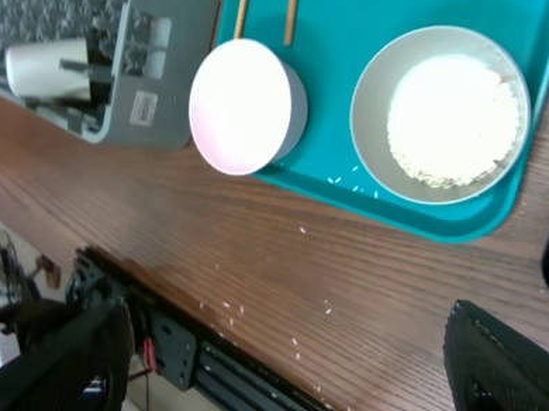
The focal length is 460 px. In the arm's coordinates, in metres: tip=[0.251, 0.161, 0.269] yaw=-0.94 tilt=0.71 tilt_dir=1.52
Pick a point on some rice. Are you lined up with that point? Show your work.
Rice: at (453, 106)
Spot straight below the gripper: (500, 204)
Gap right in the picture ≈ -0.032 m
Gap up in the picture ≈ 0.069 m
Picture right, in the arm's axes = (cos(yaw), sin(yaw)) = (cos(-0.94), sin(-0.94)) = (0.590, -0.808)
Picture up, in the arm's axes = (-sin(yaw), cos(yaw)) = (0.808, 0.590)
Move = gap right × picture right + gap up × picture up = -0.032 × (0.590, -0.808) + 0.069 × (0.808, 0.590) = (0.037, 0.067) m
New position = tip + move = (0.251, 0.161) + (0.037, 0.067) = (0.288, 0.228) m
Length of the move = √(0.037² + 0.067²) = 0.077 m
Lined up (within 0.02 m)? 0.077 ≥ 0.02, so no
